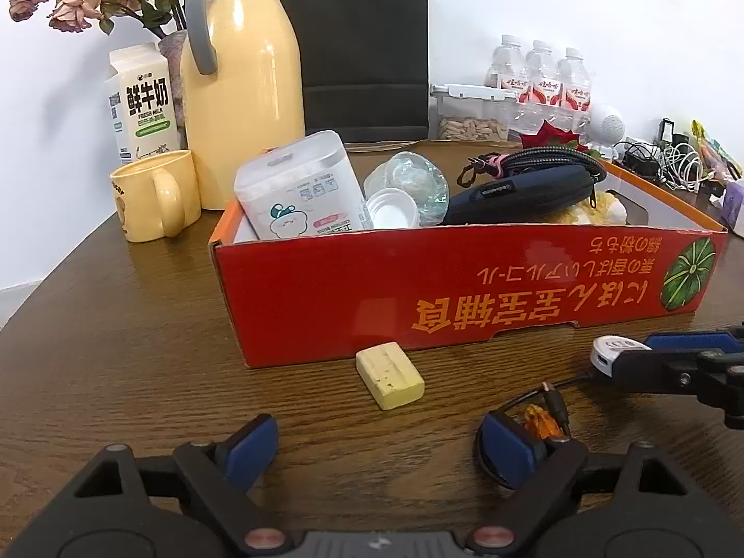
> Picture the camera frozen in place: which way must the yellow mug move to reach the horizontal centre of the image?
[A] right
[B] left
A
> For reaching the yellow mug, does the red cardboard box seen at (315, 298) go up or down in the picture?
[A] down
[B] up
B
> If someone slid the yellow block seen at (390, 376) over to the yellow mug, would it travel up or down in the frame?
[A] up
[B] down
A
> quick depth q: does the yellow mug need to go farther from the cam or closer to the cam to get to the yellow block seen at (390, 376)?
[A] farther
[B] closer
B
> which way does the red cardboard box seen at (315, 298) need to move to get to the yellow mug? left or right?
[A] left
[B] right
A
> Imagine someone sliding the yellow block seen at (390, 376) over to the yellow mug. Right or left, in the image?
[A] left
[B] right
A
